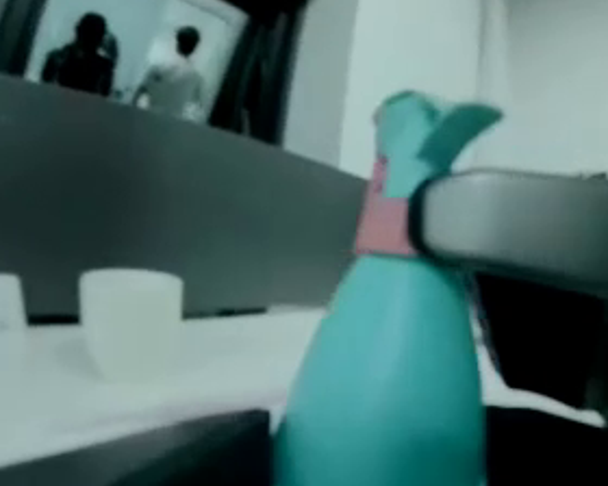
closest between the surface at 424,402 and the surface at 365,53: surface at 424,402
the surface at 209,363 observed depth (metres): 0.297
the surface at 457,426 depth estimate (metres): 0.064
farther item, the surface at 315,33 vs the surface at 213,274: surface at 315,33
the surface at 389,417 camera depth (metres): 0.064
